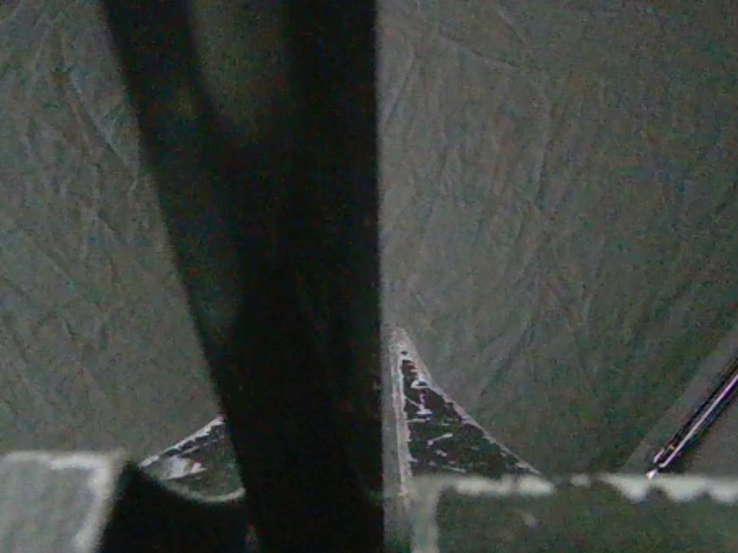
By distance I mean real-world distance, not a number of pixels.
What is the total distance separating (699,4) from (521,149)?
0.101m

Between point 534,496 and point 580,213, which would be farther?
point 580,213

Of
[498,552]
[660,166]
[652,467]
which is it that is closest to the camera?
[498,552]

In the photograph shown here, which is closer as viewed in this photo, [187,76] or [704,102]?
[187,76]

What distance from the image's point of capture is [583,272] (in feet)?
0.836

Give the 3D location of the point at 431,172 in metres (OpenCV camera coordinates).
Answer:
(0.024, -0.039, 0.264)

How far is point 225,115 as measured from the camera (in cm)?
4.9

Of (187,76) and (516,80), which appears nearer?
(187,76)

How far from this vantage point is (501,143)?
26.7cm

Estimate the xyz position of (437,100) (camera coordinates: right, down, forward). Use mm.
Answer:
(27, -68, 271)

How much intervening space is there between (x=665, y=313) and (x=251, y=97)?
235 millimetres

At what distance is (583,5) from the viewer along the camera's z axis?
0.280 meters

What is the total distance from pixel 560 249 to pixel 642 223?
0.033 m

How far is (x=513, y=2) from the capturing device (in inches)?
11.04

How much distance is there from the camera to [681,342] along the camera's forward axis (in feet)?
0.820

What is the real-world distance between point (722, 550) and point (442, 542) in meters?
0.013

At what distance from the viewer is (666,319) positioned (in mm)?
251

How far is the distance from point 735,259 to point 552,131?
83mm

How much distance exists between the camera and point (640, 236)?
0.257 m

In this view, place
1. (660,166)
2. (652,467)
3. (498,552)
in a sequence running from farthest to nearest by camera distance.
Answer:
(660,166), (652,467), (498,552)

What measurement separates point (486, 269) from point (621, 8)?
124 mm

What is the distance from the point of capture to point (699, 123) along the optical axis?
0.267 meters

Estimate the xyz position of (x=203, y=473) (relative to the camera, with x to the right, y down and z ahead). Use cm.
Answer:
(-1.7, 2.1, 7.6)
